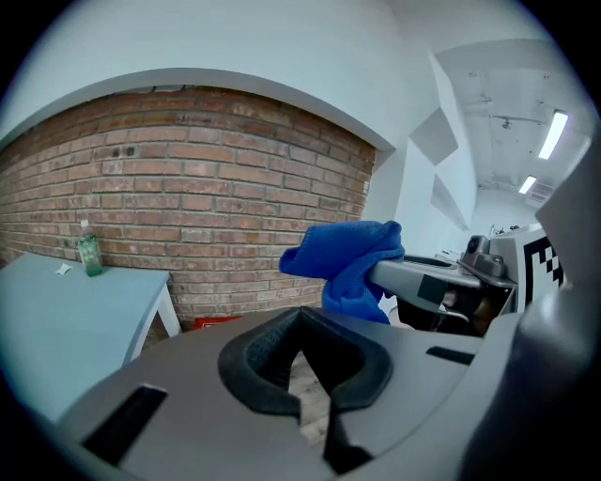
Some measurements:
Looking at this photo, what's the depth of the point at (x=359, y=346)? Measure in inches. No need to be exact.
approx. 2 inches
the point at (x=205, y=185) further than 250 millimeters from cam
yes
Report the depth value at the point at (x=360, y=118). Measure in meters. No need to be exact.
approx. 0.42 meters
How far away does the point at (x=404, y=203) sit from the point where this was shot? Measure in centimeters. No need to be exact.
approx. 59 centimeters
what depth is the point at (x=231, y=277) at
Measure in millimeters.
approx. 566 millimeters
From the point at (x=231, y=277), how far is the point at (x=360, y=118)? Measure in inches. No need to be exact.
approx. 33 inches
